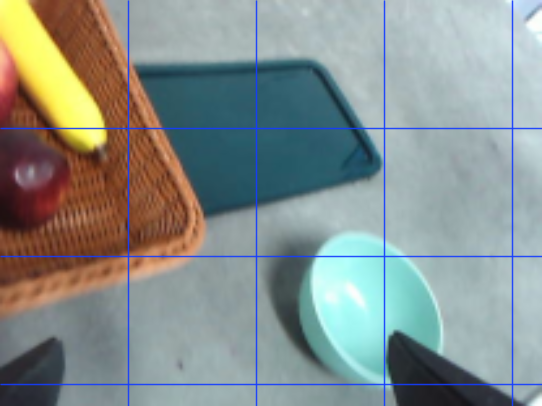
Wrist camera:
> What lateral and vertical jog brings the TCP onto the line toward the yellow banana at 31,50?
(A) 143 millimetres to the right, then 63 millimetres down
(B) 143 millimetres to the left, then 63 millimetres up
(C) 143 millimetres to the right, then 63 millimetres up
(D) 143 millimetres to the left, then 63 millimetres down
B
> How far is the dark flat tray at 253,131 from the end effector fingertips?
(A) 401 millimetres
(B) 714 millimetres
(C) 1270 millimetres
A
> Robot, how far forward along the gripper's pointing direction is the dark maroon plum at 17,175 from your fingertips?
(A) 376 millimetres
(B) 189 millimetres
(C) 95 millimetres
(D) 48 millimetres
B
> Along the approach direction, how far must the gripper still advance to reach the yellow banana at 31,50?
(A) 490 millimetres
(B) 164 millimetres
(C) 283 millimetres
C
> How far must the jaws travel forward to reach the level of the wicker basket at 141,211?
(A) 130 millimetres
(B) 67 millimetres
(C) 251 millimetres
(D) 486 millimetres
C
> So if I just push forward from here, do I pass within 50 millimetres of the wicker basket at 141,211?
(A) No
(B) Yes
A
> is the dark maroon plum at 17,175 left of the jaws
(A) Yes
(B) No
A
